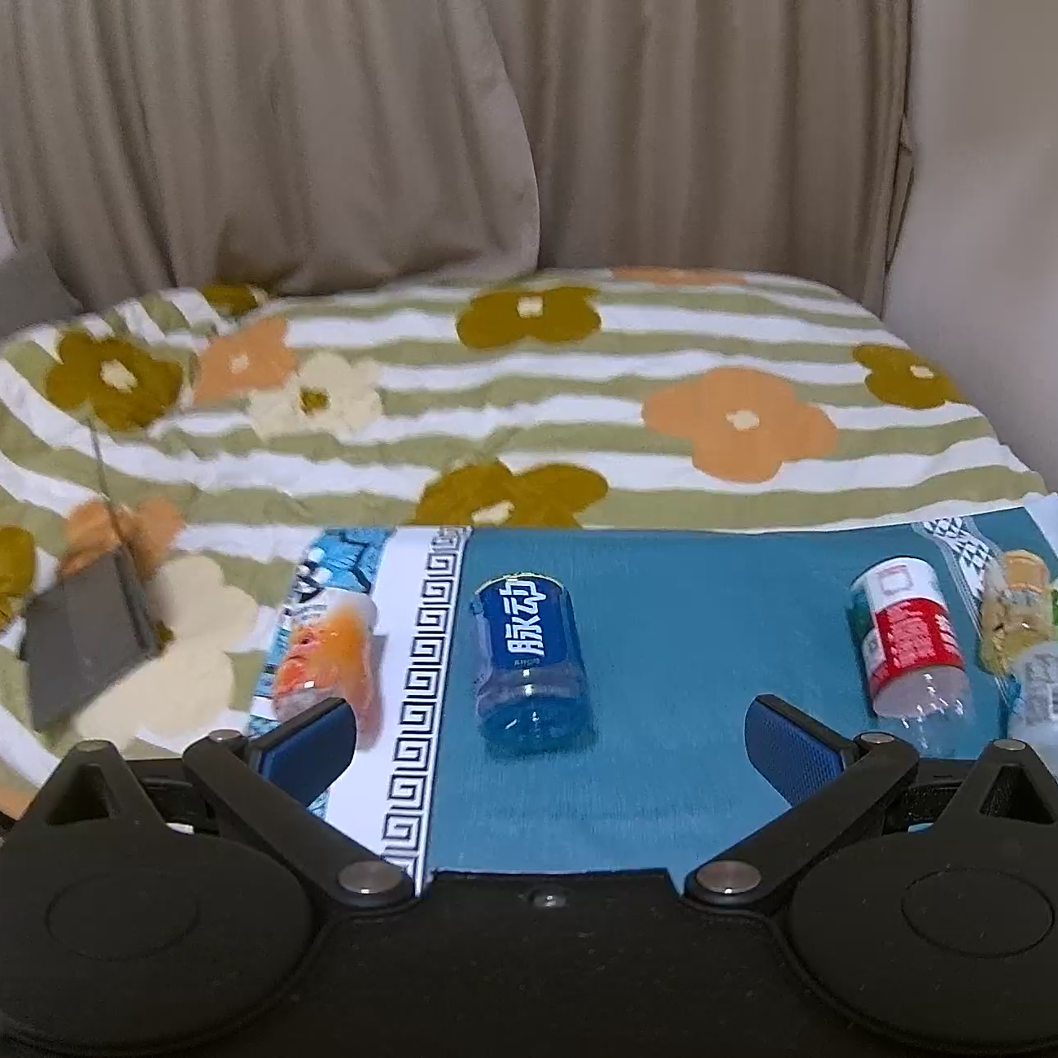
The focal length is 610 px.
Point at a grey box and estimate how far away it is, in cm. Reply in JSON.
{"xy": [86, 643], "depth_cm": 60.0}
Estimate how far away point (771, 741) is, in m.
0.126
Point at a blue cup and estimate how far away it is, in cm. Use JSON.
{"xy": [531, 663], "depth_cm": 31.0}
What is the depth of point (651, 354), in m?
0.953
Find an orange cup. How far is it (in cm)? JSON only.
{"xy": [330, 655], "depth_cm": 32.3}
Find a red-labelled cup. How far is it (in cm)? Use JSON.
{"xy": [911, 643], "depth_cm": 30.9}
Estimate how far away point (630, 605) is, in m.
0.410
